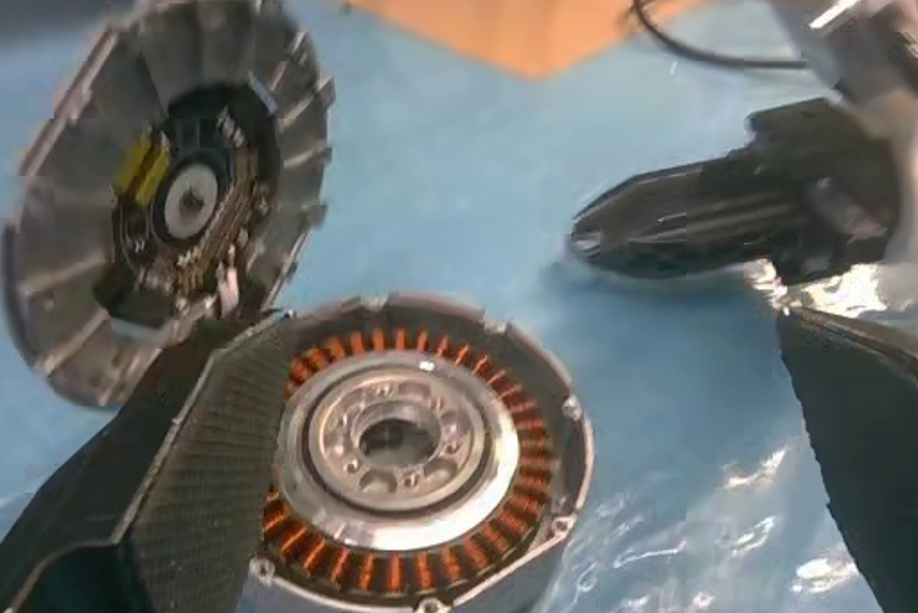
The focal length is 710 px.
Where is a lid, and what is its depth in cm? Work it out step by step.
Position in the image: (166, 209)
Endpoints: (52, 385), (283, 10)
Size in pixels = sqrt((283 - 52)^2 + (385 - 10)^2) = 440 px
Actual size: about 8.6 cm
Distance = focal length * actual size / size in pixels = 710 * 8.6 / 440 = 13.9 cm
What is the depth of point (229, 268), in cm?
17.0
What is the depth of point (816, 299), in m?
0.271
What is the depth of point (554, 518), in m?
0.162
